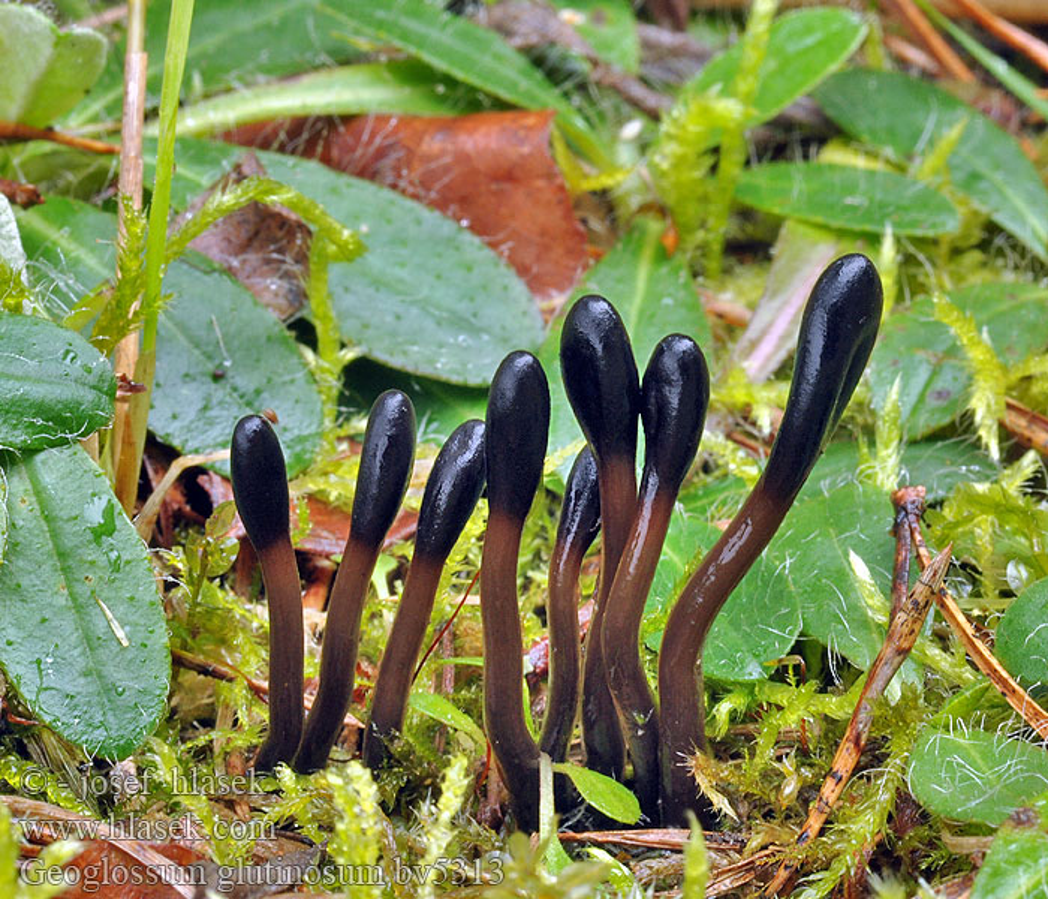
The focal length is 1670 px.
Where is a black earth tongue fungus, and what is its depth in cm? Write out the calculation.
Location: (767, 505)
Endpoints: (663, 824), (866, 258)
Span in pixels = √((866 - 663)² + (824 - 258)²) = 601 px
Physical span ≈ 5.1 cm
Depth = focal length · physical span / span in pixels = 1670 · 5.1 / 601 = 14.2 cm
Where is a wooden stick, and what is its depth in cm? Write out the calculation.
Location: (864, 709)
Endpoints: (774, 895), (951, 544)
Span in pixels = √((951 - 774)² + (895 - 544)²) = 393 px
Physical span ≈ 3.6 cm
Depth = focal length · physical span / span in pixels = 1670 · 3.6 / 393 = 15.3 cm
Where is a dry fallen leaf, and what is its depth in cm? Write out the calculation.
Location: (460, 177)
Endpoints: (238, 129), (583, 231)
Span in pixels = √((583 - 238)² + (231 - 129)²) = 360 px
Physical span ≈ 5.0 cm
Depth = focal length · physical span / span in pixels = 1670 · 5.0 / 360 = 23.2 cm
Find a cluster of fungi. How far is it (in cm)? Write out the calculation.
Location: (583, 520)
Endpoints: (259, 754), (879, 318)
Span in pixels = √((879 - 259)² + (754 - 318)²) = 758 px
Physical span ≈ 6.6 cm
Depth = focal length · physical span / span in pixels = 1670 · 6.6 / 758 = 14.5 cm
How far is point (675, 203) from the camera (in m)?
0.23
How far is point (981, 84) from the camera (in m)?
0.29
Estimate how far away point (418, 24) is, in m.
0.24
